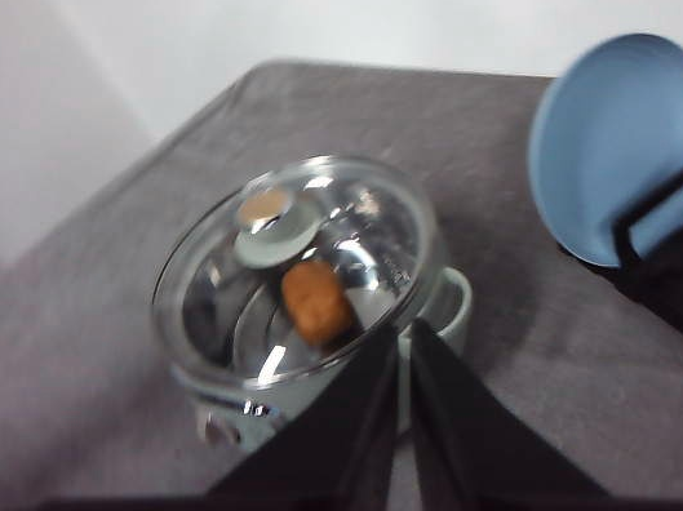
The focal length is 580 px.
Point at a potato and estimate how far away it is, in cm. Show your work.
Pixel: (318, 301)
Edges: (289, 314), (342, 291)
Span in pixels = sqrt((342 - 289)^2 + (314 - 291)^2) = 58 px
True span ≈ 4.9 cm
Depth = focal length * true span / span in pixels = 580 * 4.9 / 58 = 49.0 cm
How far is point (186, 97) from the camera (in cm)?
139.0
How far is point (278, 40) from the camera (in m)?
1.068
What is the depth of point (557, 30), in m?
0.755
